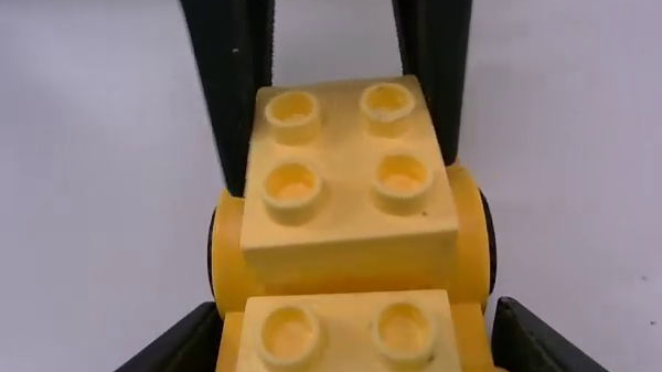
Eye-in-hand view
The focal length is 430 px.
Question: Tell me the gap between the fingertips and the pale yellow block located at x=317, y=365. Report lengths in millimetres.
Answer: 36 millimetres

